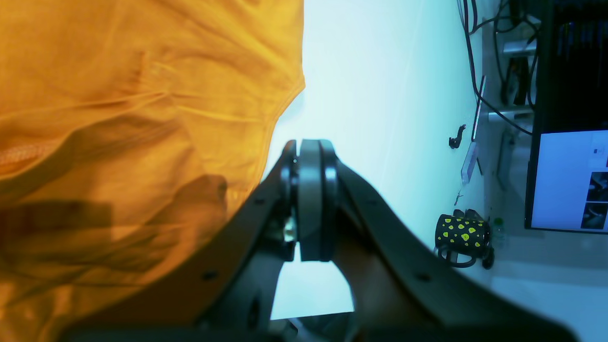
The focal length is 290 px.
Operator: Which of the T-shirt at (134, 113) and the spot at pixel (298, 222) is at the greater distance from the camera?
Robot: That's the T-shirt at (134, 113).
Operator: Looking at this photo, what's the depth of the spot at pixel (375, 128)? (in metres)
Robot: 0.364 m from the camera.
Operator: What's the range from the camera to the spot at pixel (196, 128)? (in metres)
Robot: The depth is 0.184 m.
Operator: Depth of the spot at pixel (450, 106) from the viewer? (in metres)
Robot: I'd say 0.591 m.
Operator: Say how far the spot at pixel (265, 24) is from the T-shirt at (134, 113). (in metres)
Robot: Looks like 0.117 m.
